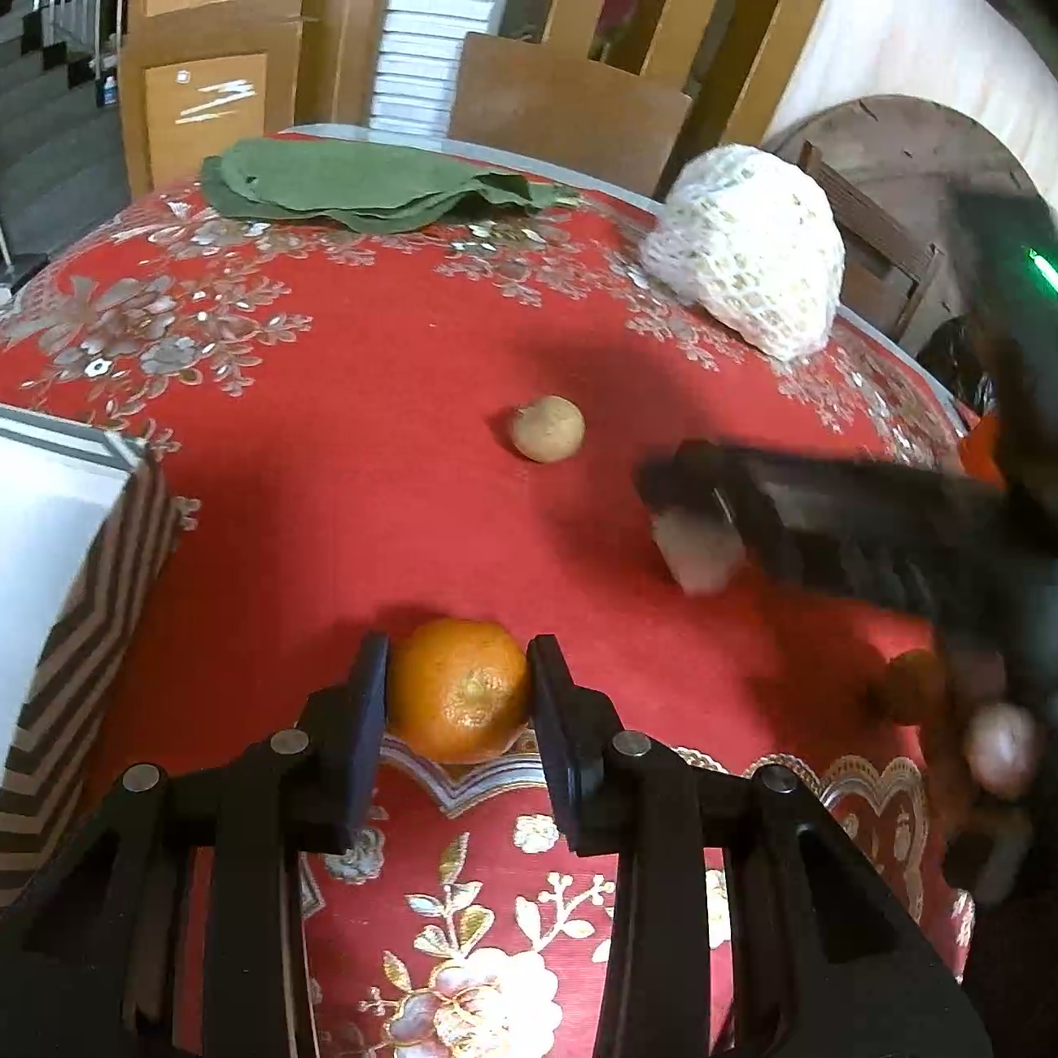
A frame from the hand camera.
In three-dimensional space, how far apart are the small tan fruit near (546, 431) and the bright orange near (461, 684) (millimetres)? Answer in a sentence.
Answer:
The straight-line distance between the small tan fruit near (546, 431) and the bright orange near (461, 684) is 96 millimetres.
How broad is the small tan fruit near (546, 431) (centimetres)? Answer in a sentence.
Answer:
To grasp the small tan fruit near (546, 431), the gripper must open about 2.6 centimetres.
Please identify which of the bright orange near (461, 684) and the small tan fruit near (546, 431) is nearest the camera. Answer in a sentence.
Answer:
Comparing the bright orange near (461, 684) with the small tan fruit near (546, 431), the nearer to the camera is the bright orange.
